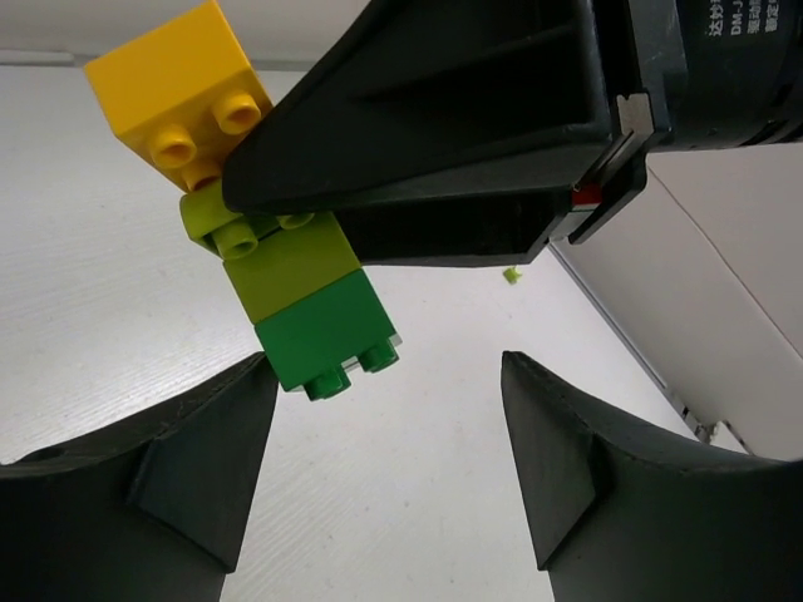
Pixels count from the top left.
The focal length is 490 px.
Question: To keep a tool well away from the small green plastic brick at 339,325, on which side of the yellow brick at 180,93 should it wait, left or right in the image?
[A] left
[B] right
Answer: A

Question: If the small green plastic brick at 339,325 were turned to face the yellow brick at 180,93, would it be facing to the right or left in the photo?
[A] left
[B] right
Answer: A

